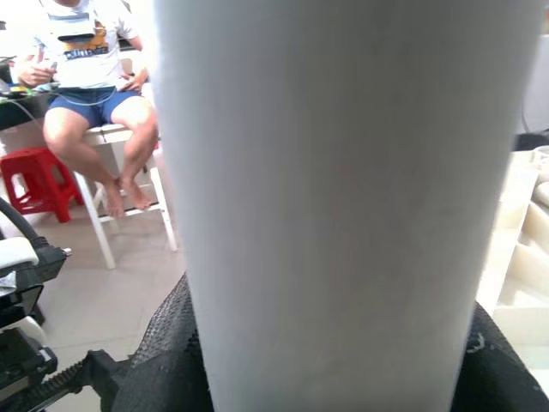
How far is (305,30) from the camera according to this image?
4.1cm

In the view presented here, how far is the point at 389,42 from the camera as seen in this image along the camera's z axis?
1.61 inches

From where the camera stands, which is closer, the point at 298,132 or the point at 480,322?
the point at 298,132

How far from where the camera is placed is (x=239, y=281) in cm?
5.6

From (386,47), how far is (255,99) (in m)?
0.017

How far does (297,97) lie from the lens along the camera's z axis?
0.044m

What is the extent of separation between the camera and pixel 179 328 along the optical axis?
6.3 centimetres

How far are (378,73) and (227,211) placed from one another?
2.8 centimetres

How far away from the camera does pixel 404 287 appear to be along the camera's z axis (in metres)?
0.053

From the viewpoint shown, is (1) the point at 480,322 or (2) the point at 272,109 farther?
(1) the point at 480,322

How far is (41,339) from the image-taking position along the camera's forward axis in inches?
7.29

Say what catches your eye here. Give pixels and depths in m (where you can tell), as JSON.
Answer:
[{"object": "red stool", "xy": [35, 179]}, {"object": "leg", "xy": [343, 171], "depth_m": 0.047}, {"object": "person", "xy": [87, 78]}]

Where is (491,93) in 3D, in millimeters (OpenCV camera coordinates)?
(28, -14, 44)

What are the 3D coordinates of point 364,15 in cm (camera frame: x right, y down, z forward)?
(1.0, -2.2, 4.0)

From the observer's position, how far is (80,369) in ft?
0.653

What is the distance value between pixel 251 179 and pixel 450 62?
0.029m
